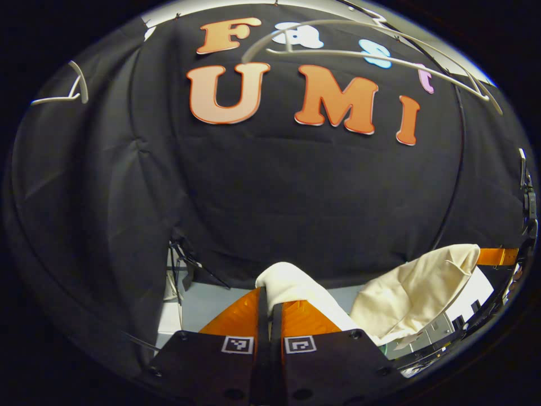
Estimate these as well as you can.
- closer: the spot at (147, 134) or the spot at (341, 211): the spot at (147, 134)
- lens-to-spot at (265, 260) distance: 106.3 cm
- closer: the spot at (364, 213) or the spot at (315, 337): the spot at (315, 337)
- the spot at (364, 213) to the spot at (341, 211) dist: 15.2 cm
- the spot at (199, 247) z-depth: 100.1 cm
